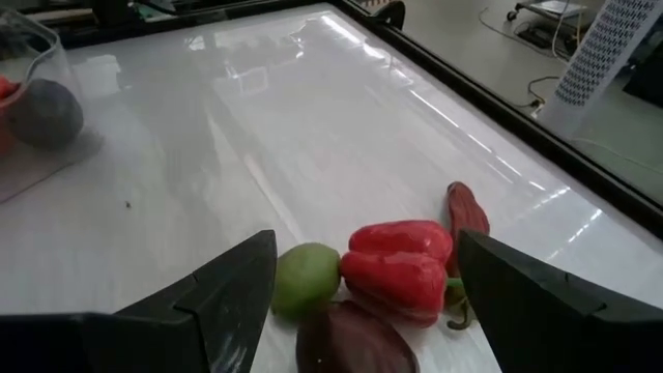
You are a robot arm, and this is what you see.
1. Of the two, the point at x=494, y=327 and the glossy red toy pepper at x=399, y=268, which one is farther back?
The glossy red toy pepper at x=399, y=268.
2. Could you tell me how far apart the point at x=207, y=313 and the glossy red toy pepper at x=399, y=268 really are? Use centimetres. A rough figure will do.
16 centimetres.
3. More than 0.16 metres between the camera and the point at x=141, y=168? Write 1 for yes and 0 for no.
1
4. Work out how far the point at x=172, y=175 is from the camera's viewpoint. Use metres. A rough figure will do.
0.33 metres.
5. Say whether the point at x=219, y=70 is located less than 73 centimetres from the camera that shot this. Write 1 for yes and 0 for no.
1
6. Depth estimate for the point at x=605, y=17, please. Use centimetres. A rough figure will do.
121 centimetres.
